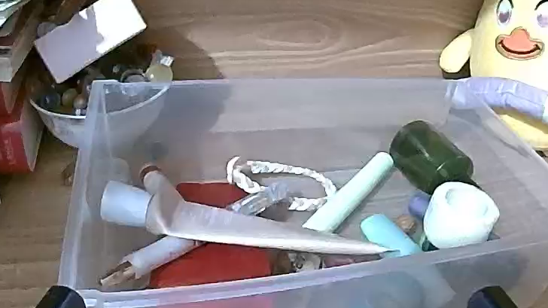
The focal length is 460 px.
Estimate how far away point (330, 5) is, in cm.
40.1
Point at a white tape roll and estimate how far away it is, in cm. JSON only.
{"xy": [462, 212], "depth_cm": 23.9}
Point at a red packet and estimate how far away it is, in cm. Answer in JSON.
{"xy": [214, 265], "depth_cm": 21.1}
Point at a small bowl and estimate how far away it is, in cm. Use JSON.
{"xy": [65, 123], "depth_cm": 28.4}
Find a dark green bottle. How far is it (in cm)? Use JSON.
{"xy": [430, 156], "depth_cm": 30.4}
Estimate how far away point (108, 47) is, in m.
0.289
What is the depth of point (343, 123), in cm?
32.3
